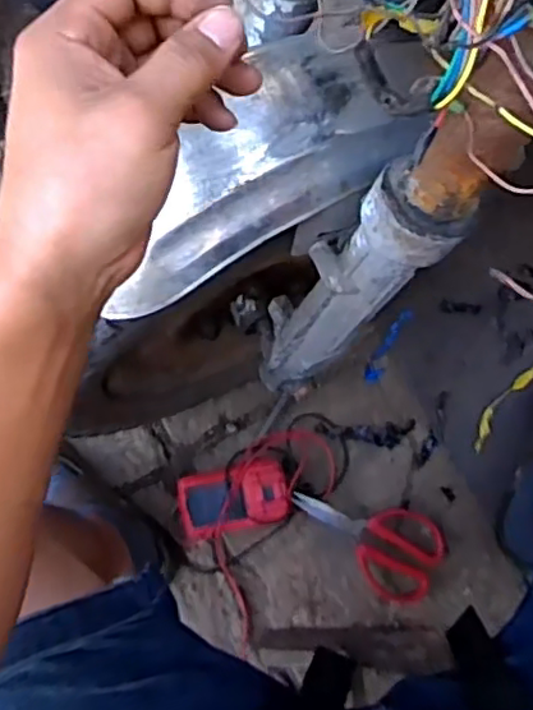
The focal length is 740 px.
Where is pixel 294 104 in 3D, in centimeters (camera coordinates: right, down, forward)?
(1.8, -15.7, 44.8)

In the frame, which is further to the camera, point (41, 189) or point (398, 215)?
point (398, 215)

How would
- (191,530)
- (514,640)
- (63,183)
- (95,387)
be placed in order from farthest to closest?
(191,530), (95,387), (514,640), (63,183)

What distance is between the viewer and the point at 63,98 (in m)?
0.255

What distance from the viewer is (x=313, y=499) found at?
96.3 centimetres

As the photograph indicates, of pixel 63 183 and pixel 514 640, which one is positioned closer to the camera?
pixel 63 183

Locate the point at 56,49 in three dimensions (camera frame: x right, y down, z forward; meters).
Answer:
(-0.077, -0.111, 0.257)

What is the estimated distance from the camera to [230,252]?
468mm

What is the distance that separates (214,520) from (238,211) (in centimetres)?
56.7

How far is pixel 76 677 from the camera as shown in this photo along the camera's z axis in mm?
488

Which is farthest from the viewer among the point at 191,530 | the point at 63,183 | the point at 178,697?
the point at 191,530

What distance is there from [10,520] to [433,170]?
0.276 metres

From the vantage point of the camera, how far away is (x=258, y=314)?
0.718 m

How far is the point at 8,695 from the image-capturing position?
0.470 metres

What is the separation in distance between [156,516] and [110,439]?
112 millimetres

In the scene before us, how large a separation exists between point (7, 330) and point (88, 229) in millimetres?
47

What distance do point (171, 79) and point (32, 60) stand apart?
0.053 meters

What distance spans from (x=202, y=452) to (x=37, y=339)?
0.726 meters

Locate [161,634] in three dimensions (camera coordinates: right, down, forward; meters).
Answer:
(-0.074, 0.191, 0.556)

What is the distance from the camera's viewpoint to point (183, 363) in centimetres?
83.4

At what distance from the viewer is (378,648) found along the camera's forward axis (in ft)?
3.046

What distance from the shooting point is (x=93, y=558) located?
693mm
